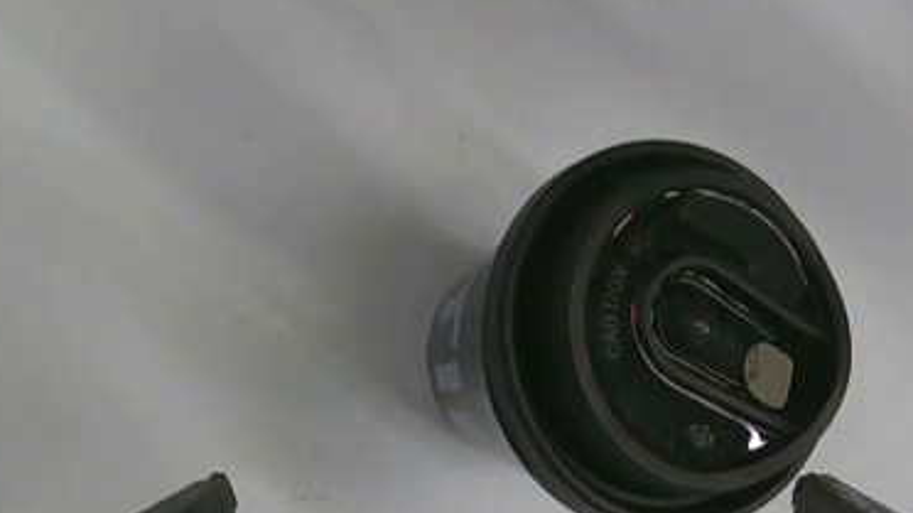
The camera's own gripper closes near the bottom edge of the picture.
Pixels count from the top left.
the black coffee lid at (x=668, y=332) horizontal side vs hand:
right
camera range to the black coffee lid at (x=668, y=332):
20.1 cm
